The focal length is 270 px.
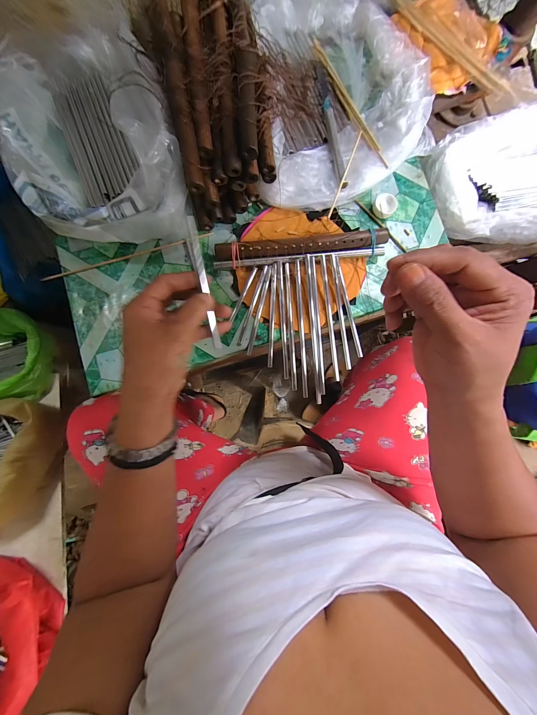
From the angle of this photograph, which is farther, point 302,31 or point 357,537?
point 302,31

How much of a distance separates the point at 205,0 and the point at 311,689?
67.3cm

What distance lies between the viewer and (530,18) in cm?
43.2

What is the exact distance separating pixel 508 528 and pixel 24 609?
25.89 inches

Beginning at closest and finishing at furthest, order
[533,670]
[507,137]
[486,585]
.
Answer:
[533,670], [486,585], [507,137]

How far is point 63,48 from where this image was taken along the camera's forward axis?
354 mm

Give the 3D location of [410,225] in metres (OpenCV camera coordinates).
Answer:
(0.204, -0.189, 0.384)

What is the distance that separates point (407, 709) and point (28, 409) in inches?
22.50

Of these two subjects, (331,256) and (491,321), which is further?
(331,256)

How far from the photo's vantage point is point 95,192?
0.36m

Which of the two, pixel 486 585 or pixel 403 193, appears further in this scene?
pixel 403 193

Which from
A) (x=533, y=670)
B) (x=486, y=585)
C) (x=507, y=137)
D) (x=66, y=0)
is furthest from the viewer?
(x=507, y=137)

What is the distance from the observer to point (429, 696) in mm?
149

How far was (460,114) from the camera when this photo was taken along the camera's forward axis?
57.3 centimetres

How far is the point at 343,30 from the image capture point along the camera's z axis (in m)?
0.40

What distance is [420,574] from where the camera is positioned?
201mm

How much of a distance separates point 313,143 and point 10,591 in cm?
82.8

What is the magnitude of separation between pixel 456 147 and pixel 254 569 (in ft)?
2.02

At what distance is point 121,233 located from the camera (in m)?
0.33

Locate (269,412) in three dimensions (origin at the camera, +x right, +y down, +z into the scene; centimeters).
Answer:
(0.5, 19.2, 93.6)

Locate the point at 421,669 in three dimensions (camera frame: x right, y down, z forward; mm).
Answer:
(91, 185, 159)

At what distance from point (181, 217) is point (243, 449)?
39.5 cm

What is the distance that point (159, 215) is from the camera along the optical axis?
0.32 m
